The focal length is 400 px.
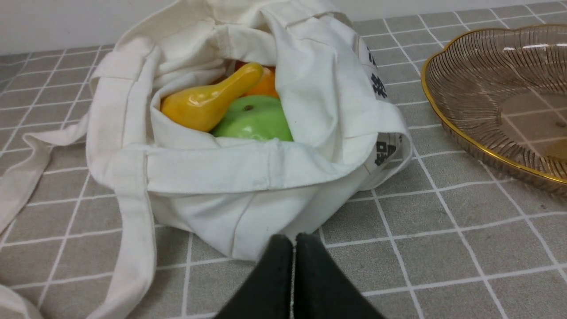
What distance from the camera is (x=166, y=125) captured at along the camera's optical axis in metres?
0.255

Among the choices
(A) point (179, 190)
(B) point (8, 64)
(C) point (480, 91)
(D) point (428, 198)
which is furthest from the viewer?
(B) point (8, 64)

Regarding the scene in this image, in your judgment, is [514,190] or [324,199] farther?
[514,190]

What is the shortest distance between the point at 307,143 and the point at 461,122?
0.189m

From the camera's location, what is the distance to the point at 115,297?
0.790 ft

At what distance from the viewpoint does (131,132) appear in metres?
0.263

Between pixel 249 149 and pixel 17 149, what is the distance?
277 millimetres

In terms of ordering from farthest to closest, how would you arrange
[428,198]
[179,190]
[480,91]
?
[480,91] → [428,198] → [179,190]

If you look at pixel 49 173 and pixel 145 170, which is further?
pixel 49 173

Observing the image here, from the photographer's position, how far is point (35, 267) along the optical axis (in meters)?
0.278

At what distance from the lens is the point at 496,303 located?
9.46 inches

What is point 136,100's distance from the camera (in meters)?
0.278

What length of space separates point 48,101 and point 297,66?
0.315 m

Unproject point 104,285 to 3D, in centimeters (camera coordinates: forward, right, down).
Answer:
(26.5, -12.0, 8.0)

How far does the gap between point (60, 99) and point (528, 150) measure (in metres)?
0.463

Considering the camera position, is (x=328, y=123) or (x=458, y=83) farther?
(x=458, y=83)

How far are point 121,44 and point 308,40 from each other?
0.147 metres

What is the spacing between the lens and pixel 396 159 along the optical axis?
0.911 feet

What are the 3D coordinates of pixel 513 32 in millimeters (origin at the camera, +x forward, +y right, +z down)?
(413, 235, -136)

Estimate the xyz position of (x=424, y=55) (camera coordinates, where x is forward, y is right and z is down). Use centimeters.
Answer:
(46.1, 16.0, -12.6)

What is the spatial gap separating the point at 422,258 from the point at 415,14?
0.388 metres

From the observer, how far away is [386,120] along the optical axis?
24.3 centimetres

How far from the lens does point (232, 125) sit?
27.1 cm
